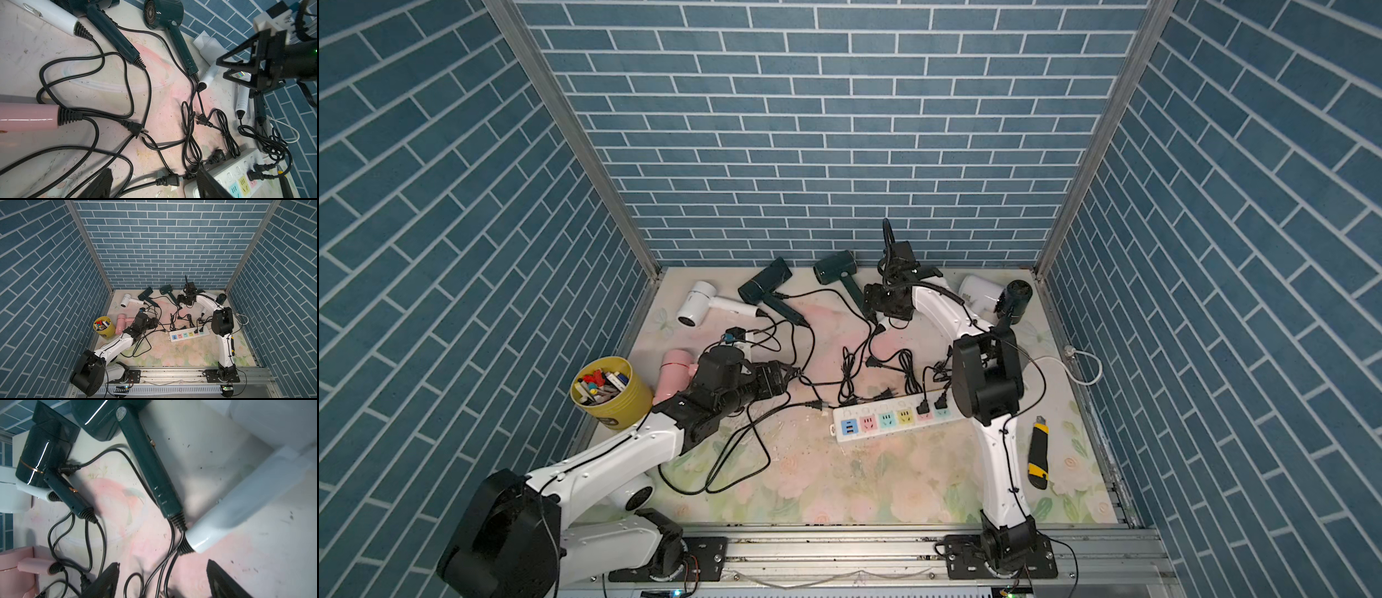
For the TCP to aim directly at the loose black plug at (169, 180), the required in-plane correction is 2.5 centimeters to the right and 11.0 centimeters down.
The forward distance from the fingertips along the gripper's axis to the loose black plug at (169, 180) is 5.8 centimeters.
